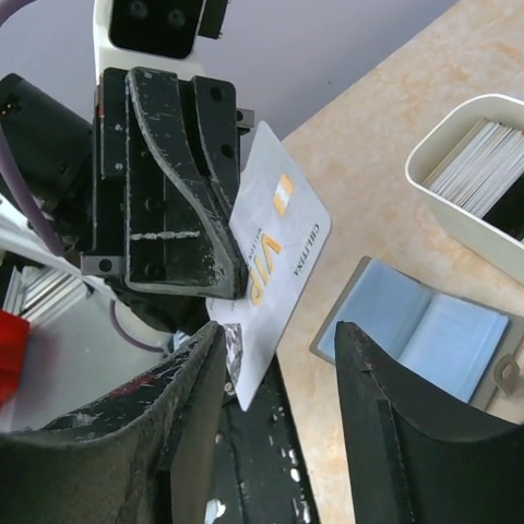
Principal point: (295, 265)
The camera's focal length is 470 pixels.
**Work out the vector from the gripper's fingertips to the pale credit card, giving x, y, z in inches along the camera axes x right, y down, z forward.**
(0.0, -1.4, -0.4)

